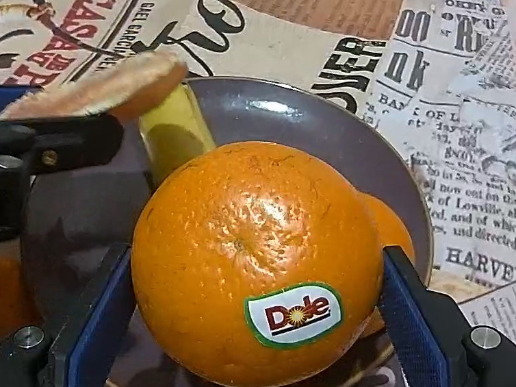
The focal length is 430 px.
<question>In terms of the image's left and right, which way does the plate @ (x=77, y=213) go to reach the orange @ (x=256, y=250)?</question>
<answer>Right.</answer>
<question>Is the orange @ (x=256, y=250) less than 3 centimeters in width?</question>
<answer>No.</answer>
<question>Does the orange @ (x=256, y=250) have to move farther from or closer to the camera to get to the plate @ (x=77, y=213)?</question>
<answer>Farther.</answer>
